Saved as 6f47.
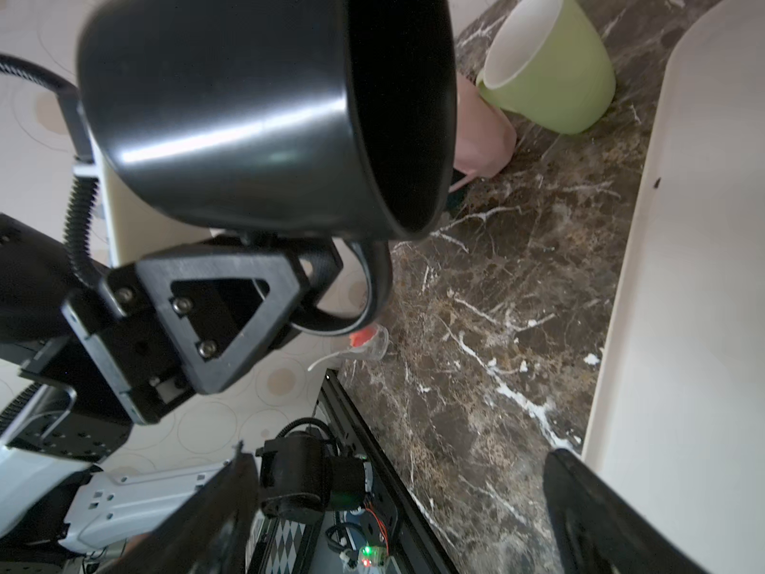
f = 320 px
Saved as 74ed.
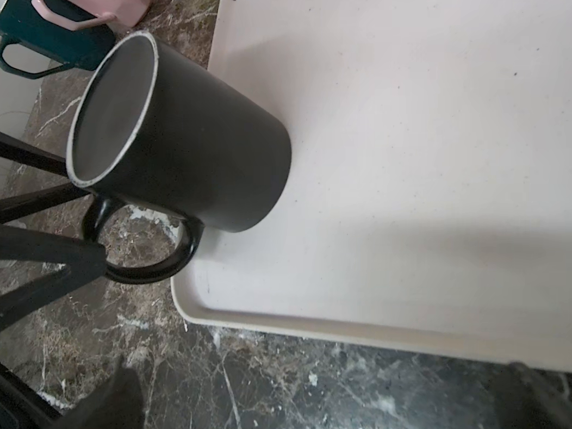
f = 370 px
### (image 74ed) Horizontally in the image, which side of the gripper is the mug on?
left

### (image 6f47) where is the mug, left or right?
right

